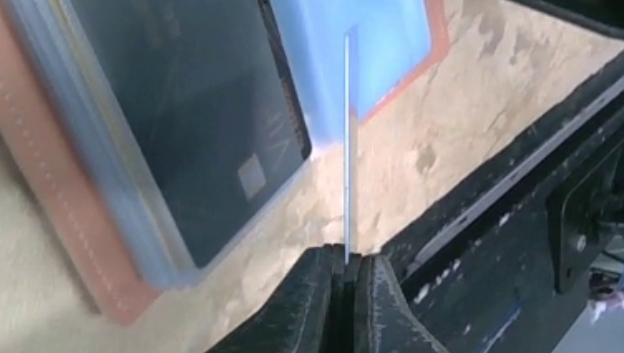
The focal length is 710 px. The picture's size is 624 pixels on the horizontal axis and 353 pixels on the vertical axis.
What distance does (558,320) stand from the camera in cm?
42.9

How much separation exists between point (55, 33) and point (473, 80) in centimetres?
19.6

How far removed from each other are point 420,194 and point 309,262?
0.171 metres

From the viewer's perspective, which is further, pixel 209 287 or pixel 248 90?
pixel 209 287

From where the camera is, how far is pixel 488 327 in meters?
0.364

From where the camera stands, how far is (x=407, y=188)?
28.7cm

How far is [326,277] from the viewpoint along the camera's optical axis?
12.5 centimetres

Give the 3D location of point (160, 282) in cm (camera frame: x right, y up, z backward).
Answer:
(-3.9, -2.7, -19.1)

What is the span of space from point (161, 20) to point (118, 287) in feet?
0.230

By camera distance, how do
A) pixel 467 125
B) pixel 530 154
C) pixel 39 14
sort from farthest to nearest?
pixel 530 154
pixel 467 125
pixel 39 14

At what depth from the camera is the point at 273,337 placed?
0.096 metres

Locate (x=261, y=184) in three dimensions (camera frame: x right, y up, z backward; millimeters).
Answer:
(-14, -2, -203)

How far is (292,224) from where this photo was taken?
241mm

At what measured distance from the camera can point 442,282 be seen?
322 mm

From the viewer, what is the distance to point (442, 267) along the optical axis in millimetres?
321

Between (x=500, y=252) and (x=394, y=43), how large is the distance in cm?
16.1

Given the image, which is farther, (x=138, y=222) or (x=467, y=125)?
(x=467, y=125)

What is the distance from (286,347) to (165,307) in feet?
0.408

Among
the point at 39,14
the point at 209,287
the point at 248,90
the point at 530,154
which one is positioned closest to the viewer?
the point at 39,14

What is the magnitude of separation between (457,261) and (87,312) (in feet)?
0.606

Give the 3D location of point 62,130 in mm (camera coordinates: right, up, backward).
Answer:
(-54, 10, -163)

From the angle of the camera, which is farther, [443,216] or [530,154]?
[530,154]

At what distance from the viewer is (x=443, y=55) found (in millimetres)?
280
